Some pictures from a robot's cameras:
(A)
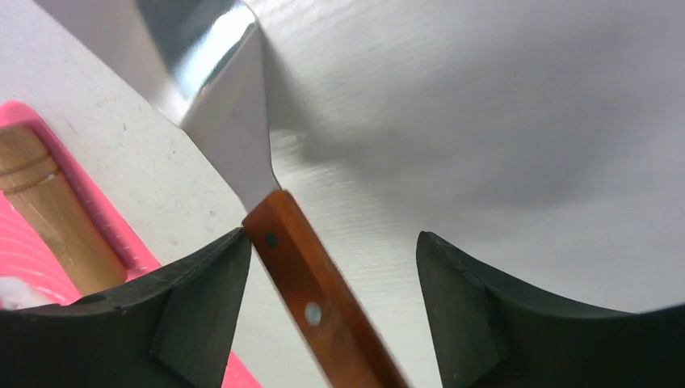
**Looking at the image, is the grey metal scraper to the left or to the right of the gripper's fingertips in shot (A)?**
Left.

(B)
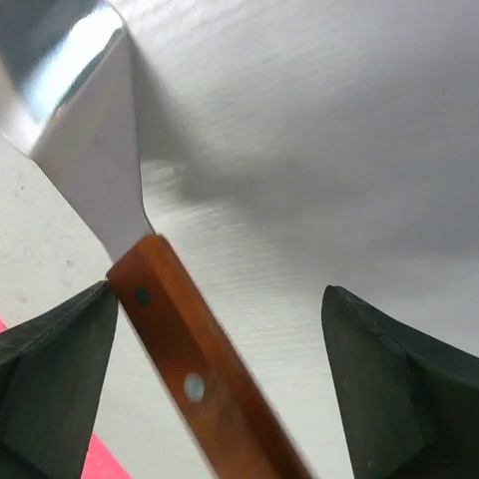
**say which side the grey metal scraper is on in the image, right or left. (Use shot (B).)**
Left.

